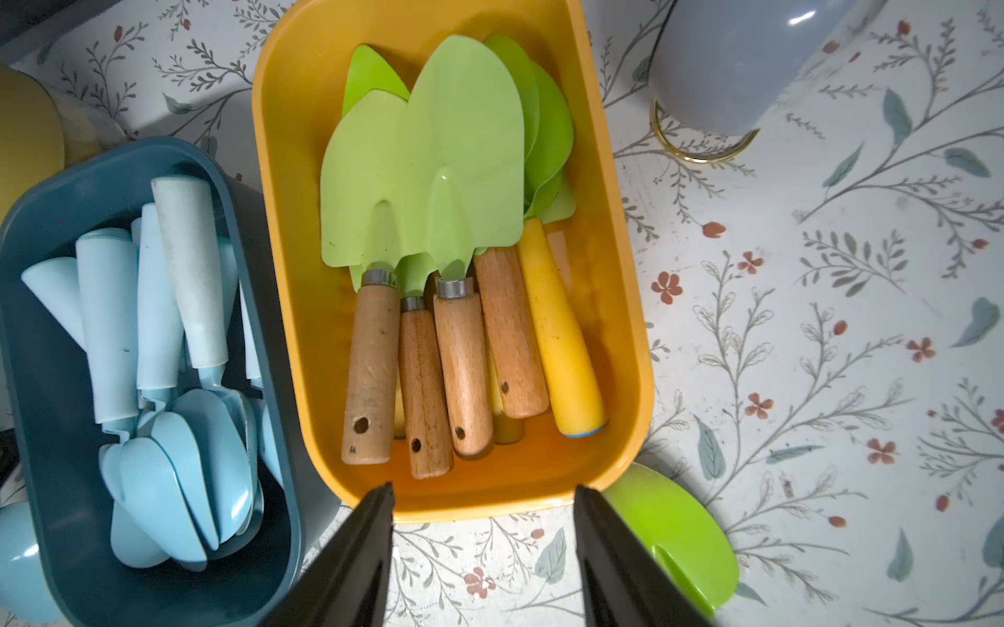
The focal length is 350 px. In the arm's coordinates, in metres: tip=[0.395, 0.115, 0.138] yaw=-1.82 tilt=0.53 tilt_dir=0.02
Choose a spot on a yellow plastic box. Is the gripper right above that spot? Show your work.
Yellow plastic box: pixel (283, 162)
Spot straight below the gripper: (518, 416)
Offset right in the picture: about -0.119 m
Offset up in the picture: about 0.124 m
Picture right, in the arm's axes = (cos(yaw), sin(yaw)) = (cos(-1.82), sin(-1.82)) = (-0.247, -0.969)
Picture up, in the arm's axes = (-sin(yaw), cos(yaw)) = (0.969, -0.247)
Move = offset right * picture right + offset up * picture up = -0.119 * (-0.247, -0.969) + 0.124 * (0.969, -0.247) = (0.150, 0.085) m
Target = tip + move = (0.395, 0.115) + (0.150, 0.085) = (0.545, 0.200) m
Distance to move = sqrt(0.150^2 + 0.085^2) = 0.172 m
Lined up (within 0.02 m)? 0.172 >= 0.02, so no
